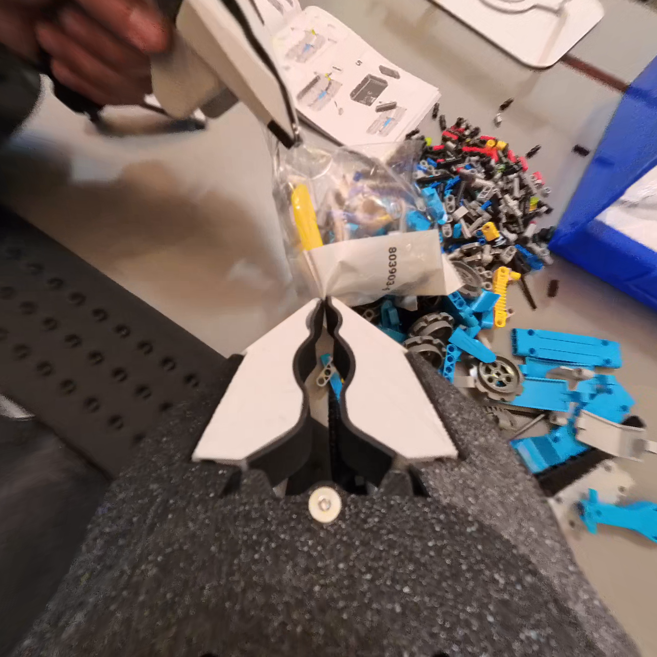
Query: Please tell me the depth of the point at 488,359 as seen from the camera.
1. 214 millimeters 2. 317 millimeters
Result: 1. 214 millimeters
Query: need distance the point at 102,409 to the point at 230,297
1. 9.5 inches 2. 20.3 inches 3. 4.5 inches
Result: 3. 4.5 inches
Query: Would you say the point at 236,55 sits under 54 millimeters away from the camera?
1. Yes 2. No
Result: 2. No
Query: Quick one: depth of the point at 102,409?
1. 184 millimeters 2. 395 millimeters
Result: 1. 184 millimeters
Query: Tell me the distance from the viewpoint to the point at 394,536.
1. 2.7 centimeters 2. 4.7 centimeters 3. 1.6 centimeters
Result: 2. 4.7 centimeters
